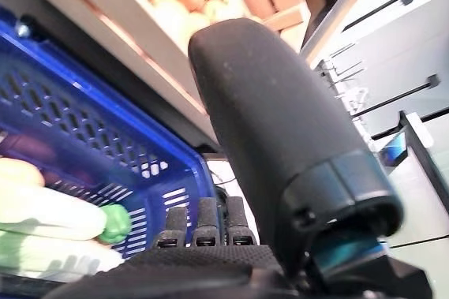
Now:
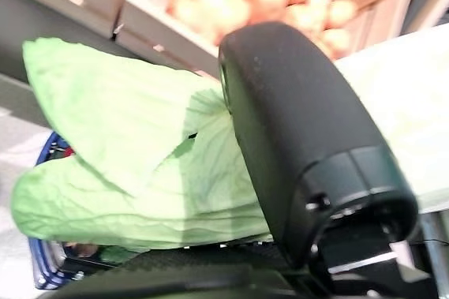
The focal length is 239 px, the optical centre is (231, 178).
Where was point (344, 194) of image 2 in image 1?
moved
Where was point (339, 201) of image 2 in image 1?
moved
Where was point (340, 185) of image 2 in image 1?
moved
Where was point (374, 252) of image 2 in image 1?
on the gripper
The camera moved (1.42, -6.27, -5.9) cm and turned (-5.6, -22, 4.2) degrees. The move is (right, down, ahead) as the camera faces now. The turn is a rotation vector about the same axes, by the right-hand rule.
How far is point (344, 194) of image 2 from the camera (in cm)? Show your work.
Same point in image 1: it moved, so can't triangulate
Depth by eye ≈ 4.7 cm
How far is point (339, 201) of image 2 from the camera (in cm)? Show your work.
Same point in image 1: it moved, so can't triangulate
Depth by eye ≈ 4.7 cm
